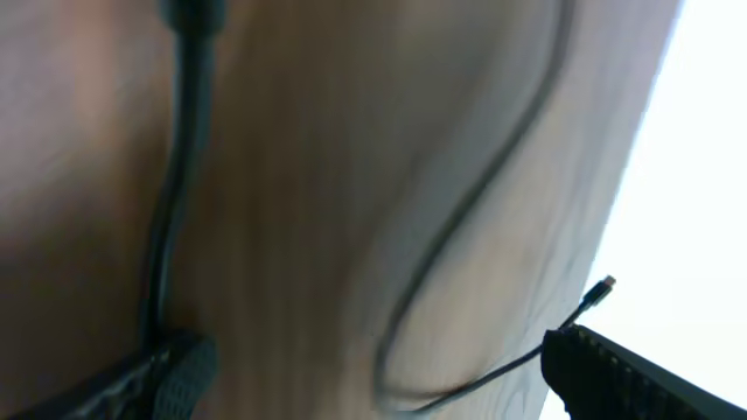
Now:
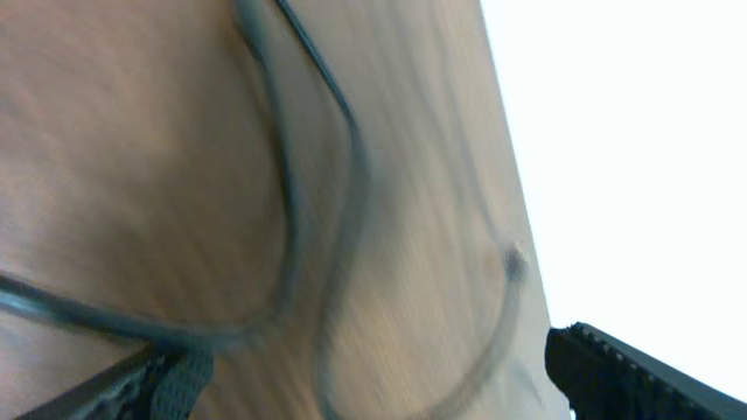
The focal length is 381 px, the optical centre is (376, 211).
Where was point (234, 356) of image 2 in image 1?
[346, 262]
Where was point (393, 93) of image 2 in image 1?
[593, 36]
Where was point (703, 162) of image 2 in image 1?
out of view
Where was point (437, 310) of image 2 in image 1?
[507, 290]
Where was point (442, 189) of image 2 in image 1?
[571, 168]
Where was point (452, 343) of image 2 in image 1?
[501, 327]
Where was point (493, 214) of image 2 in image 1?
[587, 214]
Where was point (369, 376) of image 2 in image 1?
[434, 332]
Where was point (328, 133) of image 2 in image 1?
[529, 48]
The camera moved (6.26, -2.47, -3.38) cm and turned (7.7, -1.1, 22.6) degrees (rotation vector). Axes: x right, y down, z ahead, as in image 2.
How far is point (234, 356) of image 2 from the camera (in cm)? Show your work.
In image 1: (346, 262)
Lens distortion: small
Without the rotation = (346, 262) rotated by (-7.7, 1.1, -22.6) degrees = (385, 321)
Shift in x = 385 - 234 = 151 px
Pixels from centre = 385 - 376 = 9 px
Depth = (focal length · move right - pixels from centre · move ahead) / shift = (381 · 6.26 - 9 · (-3.38)) / 151 = (2385.06 - (-30.42)) / 151 = 2415.48 / 151 = 16.0 cm
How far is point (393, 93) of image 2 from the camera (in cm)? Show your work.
In image 1: (593, 36)
Lens distortion: small
Without the rotation = (593, 36) rotated by (-7.7, 1.1, -22.6) degrees = (518, 26)
Shift in x = 518 - 393 = 125 px
Pixels from centre = 518 - 376 = 142 px
Depth = (focal length · move right - pixels from centre · move ahead) / shift = (381 · 6.26 - 142 · (-3.38)) / 125 = (2385.06 - (-479.96)) / 125 = 2865.02 / 125 = 22.9 cm
